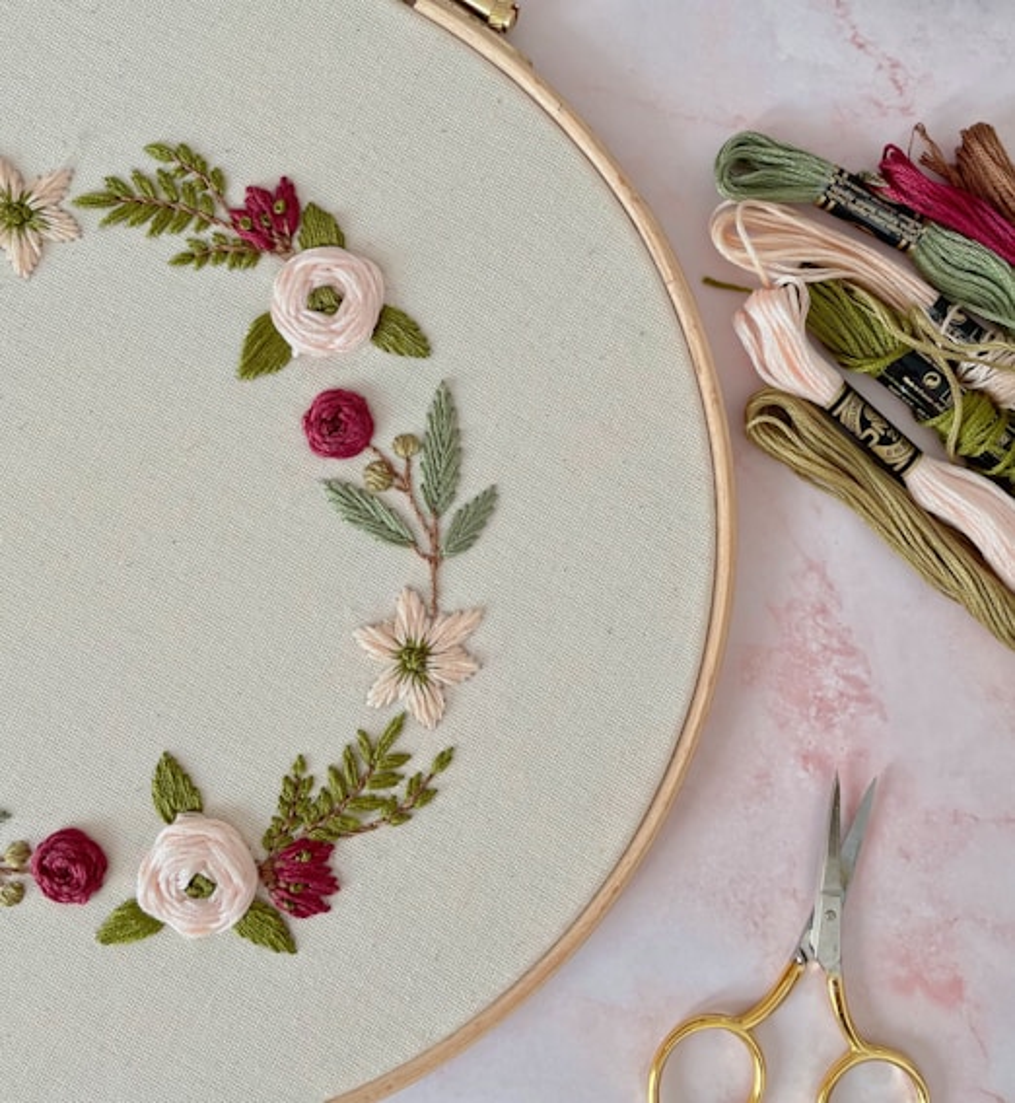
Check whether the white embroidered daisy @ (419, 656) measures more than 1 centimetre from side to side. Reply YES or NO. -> YES
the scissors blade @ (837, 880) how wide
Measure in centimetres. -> 0.6 centimetres
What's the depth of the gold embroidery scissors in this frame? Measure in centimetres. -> 38.1 centimetres
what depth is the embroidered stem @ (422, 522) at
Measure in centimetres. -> 36.7 centimetres
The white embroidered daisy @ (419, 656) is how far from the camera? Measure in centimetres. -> 36.4 centimetres
